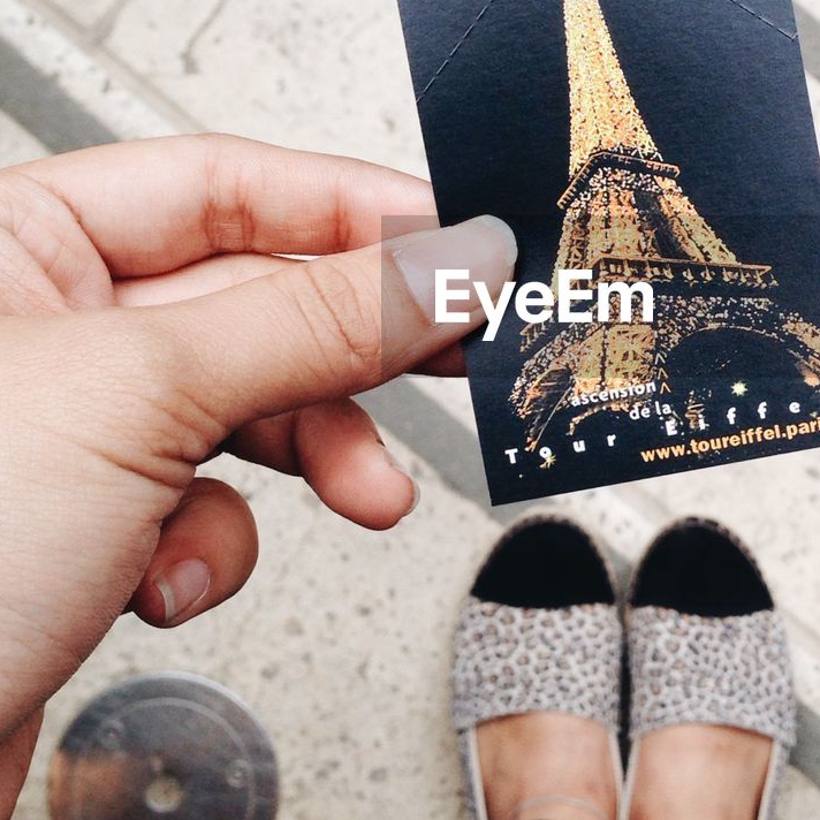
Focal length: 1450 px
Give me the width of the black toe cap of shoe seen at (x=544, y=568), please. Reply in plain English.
My estimate is 0.068 meters.
